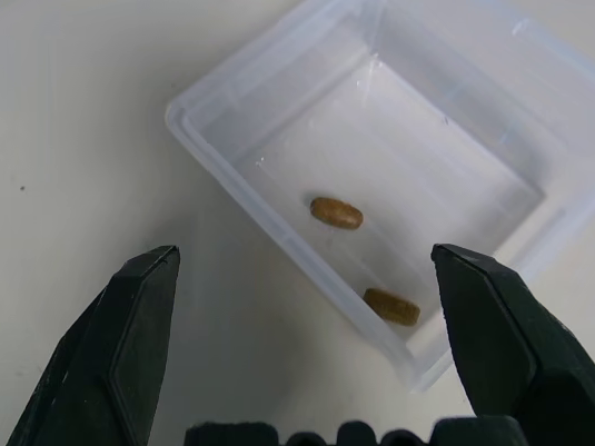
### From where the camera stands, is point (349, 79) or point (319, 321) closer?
Should be point (319, 321).

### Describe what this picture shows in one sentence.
A clear plastic container with two small brown pieces inside sits on a pale surface, with the open black fingers of a gripper in the foreground.

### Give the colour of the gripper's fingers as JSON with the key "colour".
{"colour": "black"}

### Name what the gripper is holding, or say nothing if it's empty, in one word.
nothing

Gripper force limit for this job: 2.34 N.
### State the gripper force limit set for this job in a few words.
2.34 N

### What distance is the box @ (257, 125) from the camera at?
Approximately 17.5cm.

